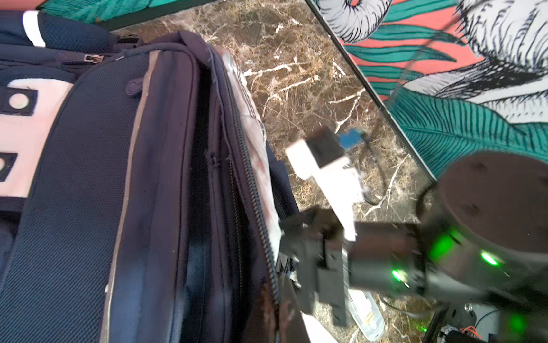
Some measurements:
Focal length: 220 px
Which one's further back, pixel (513,90) or pixel (92,133)?
pixel (513,90)
What distance separates pixel (485,112) from the camera, in mm? Number only.
428
Next: depth of pixel (473,95) minus depth of pixel (347,201). (Unit: mm) Number only.
247
Distance of pixel (34,290) from the lens, in mm? Number only.
143
Give me the depth of pixel (270,265). (Unit: mm) Number only.
87
Report the point-to-point distance between pixel (473,95) and pixel (270,265). (Unit: mm) Number only.
557
